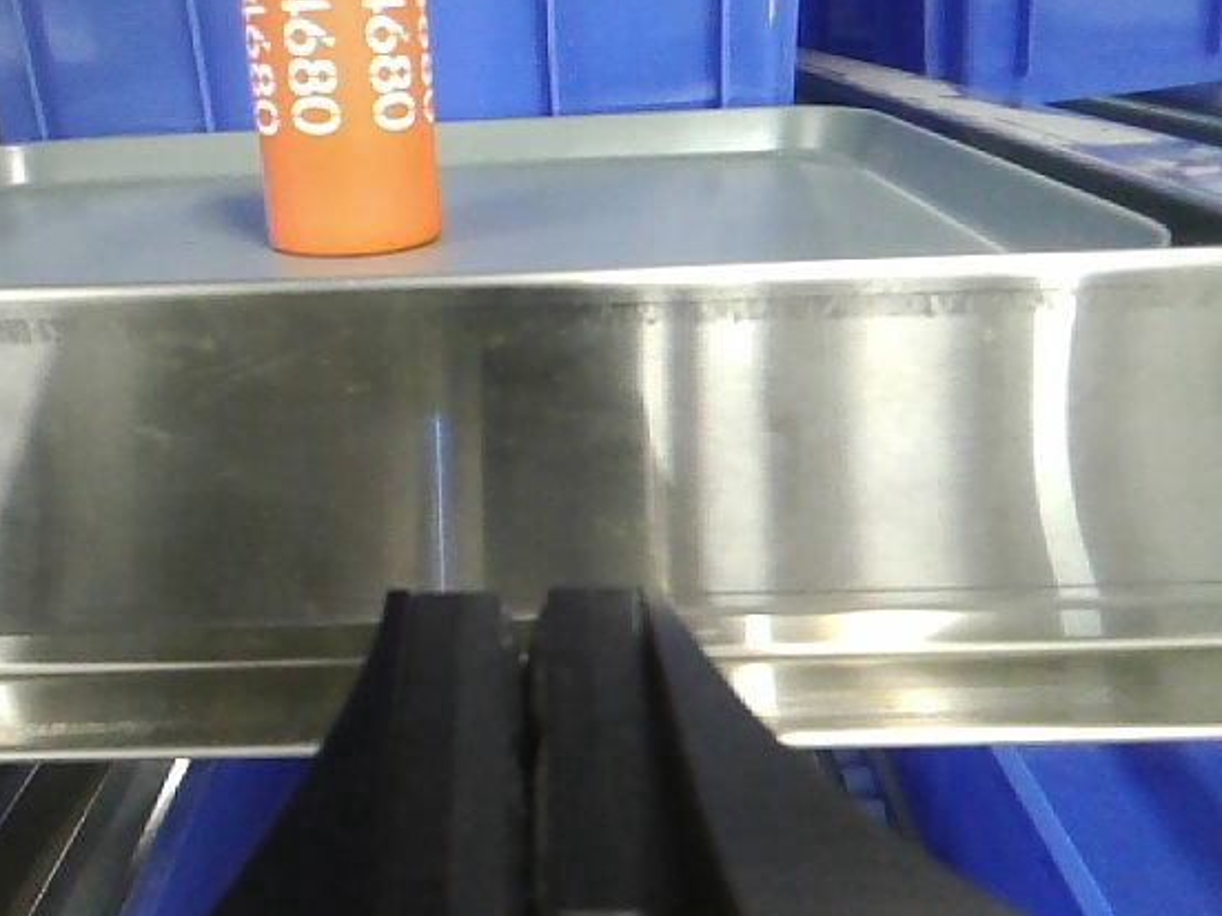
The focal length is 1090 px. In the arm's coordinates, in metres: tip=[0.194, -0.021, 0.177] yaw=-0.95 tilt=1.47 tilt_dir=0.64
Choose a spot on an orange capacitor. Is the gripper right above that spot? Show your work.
Orange capacitor: pixel (351, 85)
Where the gripper would land: (512, 638)
Offset right in the image ≈ -0.039 m
Offset up in the image ≈ 0.188 m
Image right, in the arm's axes = (cos(yaw), sin(yaw)) = (cos(-0.95), sin(-0.95)) = (0.582, -0.813)
Image up, in the arm's axes = (-sin(yaw), cos(yaw)) = (0.813, 0.582)
Move = offset right × image right + offset up × image up = -0.039 × (0.582, -0.813) + 0.188 × (0.813, 0.582) = (0.130, 0.141) m
New position = tip + move = (0.194, -0.021) + (0.130, 0.141) = (0.324, 0.120) m
Distance to move = √(0.130² + 0.141²) = 0.192 m
Lined up (within 0.02 m)? 0.192 ≥ 0.02, so no
